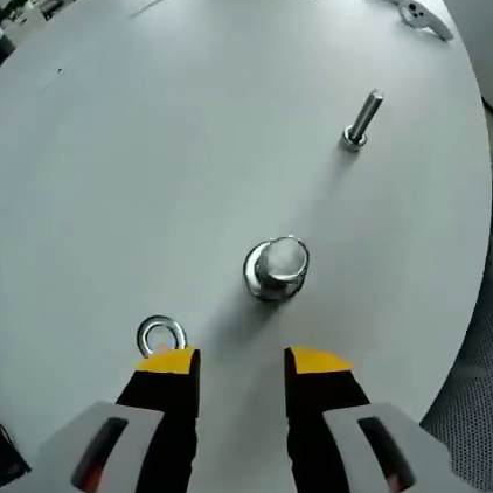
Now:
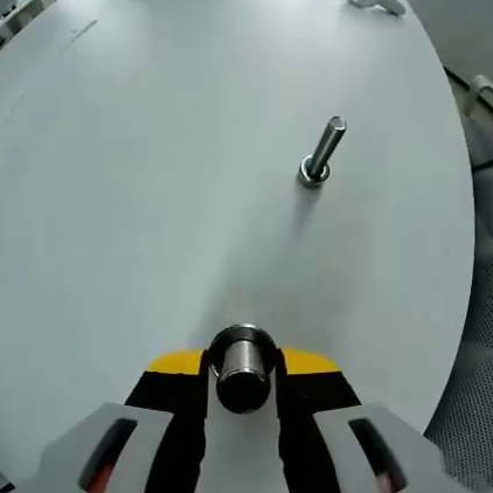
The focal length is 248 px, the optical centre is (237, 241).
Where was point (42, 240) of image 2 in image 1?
[97, 157]
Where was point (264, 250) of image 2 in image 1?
[303, 193]
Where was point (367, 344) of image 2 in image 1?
[382, 300]
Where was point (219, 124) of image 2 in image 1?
[278, 92]
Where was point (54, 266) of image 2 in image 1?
[103, 180]
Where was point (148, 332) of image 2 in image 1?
[183, 245]
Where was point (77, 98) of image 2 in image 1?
[151, 53]
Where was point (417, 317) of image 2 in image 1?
[429, 290]
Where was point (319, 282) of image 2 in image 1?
[346, 230]
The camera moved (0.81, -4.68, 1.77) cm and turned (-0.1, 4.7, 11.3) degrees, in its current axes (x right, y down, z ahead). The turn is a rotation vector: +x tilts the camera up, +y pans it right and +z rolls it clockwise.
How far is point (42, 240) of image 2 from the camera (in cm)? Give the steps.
Match in image 1: (97, 157)
Lens distortion: too large to triangulate
Depth by eye: about 15.8 cm
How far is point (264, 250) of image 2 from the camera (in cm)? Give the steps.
Match in image 1: (303, 193)
Lens distortion: small
Corrected for the turn = (303, 193) rotated by (0.1, -4.7, -11.3) degrees = (271, 184)
Disparity in y = 184 - 250 = -66 px
Pixels from centre = 184 - 241 = -57 px
Depth = (focal length * move down - pixels from centre * move ahead) / disparity = (248 * (-4.68) - (-57) * 1.77) / (-66) = (-1160.64 - (-100.89)) / (-66) = -1059.75 / (-66) = 16.1 cm
